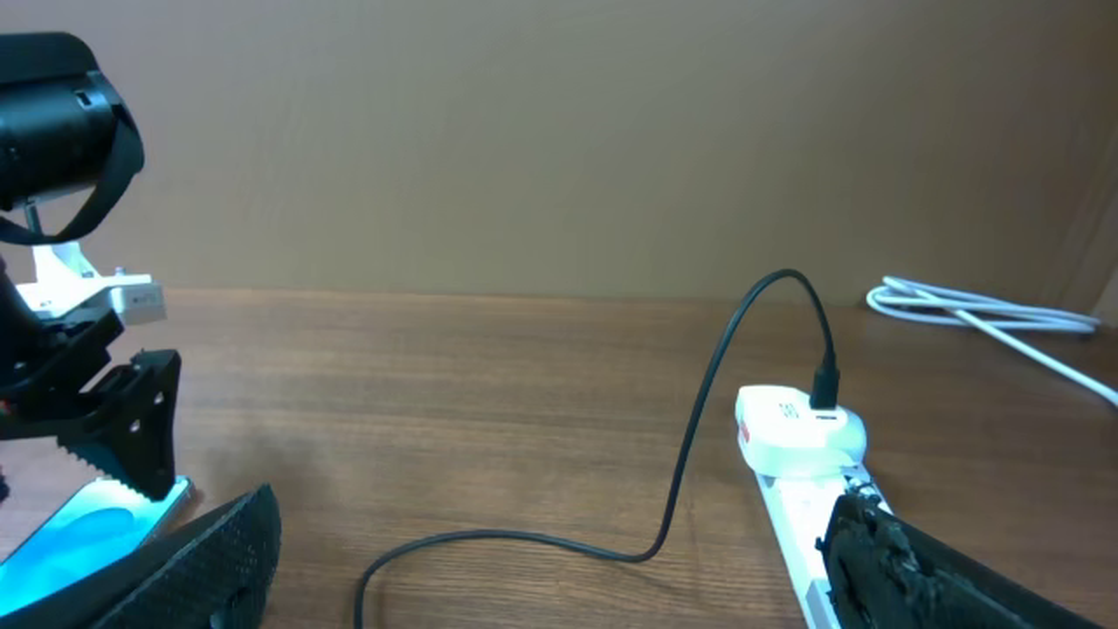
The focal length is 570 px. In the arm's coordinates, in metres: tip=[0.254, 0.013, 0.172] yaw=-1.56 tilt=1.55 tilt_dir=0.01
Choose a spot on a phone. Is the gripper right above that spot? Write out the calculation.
Phone: at (107, 521)
Going straight down, the gripper lands: below the image
Gap right in the image ~ -0.258 m
Gap up in the image ~ 0.170 m
Image right, in the arm's axes = (cos(yaw), sin(yaw)) = (cos(-1.56), sin(-1.56)) = (0.011, -1.000)
Image up, in the arm's axes = (-sin(yaw), cos(yaw)) = (1.000, 0.011)
Move = gap right * image right + gap up * image up = -0.258 * (0.011, -1.000) + 0.170 * (1.000, 0.011) = (0.167, 0.260) m
New position = tip + move = (0.254, 0.013) + (0.167, 0.260) = (0.421, 0.273) m
Length of the move = sqrt(0.167**2 + 0.260**2) = 0.309 m
Lined up (within 0.02 m)? 0.309 >= 0.02, so no
